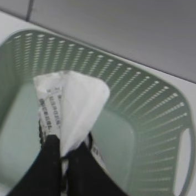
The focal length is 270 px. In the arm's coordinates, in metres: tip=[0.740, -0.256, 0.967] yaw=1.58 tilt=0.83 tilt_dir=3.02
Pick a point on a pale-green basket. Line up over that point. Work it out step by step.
Pale-green basket: pixel (149, 84)
Spot straight below the gripper: (37, 190)
Error right in the picture ~ 0.108 m
Error up in the picture ~ 0.098 m
Picture right, in the arm's axes = (cos(yaw), sin(yaw)) = (cos(1.58), sin(1.58)) = (-0.009, 1.000)
Picture up, in the arm's axes = (-sin(yaw), cos(yaw)) = (-1.000, -0.009)
Move = error right * picture right + error up * picture up = 0.108 * (-0.009, 1.000) + 0.098 * (-1.000, -0.009) = (-0.099, 0.107) m
Goal = tip + move = (0.740, -0.256) + (-0.099, 0.107) = (0.641, -0.149) m
Distance to move = sqrt((-0.099)**2 + 0.107**2) = 0.146 m
Lined up to begin with (within 0.02 m)? 0.146 >= 0.02, so no
